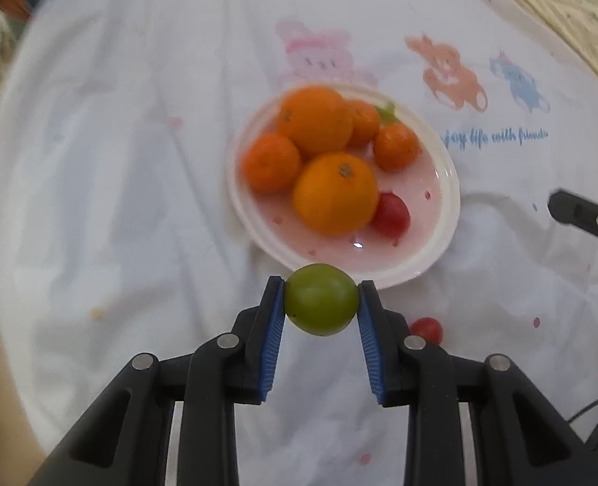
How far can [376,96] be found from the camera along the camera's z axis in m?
0.25

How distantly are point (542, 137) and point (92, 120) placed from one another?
0.55m

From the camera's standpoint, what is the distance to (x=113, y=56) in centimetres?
22.2

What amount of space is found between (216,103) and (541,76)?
0.57 meters

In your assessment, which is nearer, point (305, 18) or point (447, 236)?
point (447, 236)

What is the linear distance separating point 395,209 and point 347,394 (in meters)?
0.15

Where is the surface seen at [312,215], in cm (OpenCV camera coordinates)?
(0.9, -1.9, 19.8)

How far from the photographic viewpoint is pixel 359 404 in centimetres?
18.6

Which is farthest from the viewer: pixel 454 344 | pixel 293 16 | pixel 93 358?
pixel 293 16

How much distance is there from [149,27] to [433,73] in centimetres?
35.9

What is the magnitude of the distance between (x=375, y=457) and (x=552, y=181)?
37.6 centimetres

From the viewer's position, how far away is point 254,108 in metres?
0.24

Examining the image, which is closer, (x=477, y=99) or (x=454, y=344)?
(x=454, y=344)

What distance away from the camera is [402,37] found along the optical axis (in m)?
0.29

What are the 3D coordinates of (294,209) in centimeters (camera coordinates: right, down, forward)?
(-0.4, -2.7, 22.6)

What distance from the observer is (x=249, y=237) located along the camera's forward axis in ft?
0.69

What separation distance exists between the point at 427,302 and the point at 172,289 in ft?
0.65

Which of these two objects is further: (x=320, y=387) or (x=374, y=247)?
(x=374, y=247)

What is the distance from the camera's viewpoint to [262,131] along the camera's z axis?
0.748ft

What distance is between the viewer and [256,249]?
209mm

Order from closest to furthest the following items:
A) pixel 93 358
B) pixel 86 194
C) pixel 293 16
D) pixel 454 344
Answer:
pixel 93 358 < pixel 86 194 < pixel 454 344 < pixel 293 16

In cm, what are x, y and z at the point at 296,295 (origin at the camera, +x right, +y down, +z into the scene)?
(-0.1, 2.0, 11.1)

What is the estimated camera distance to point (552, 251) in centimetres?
23.7
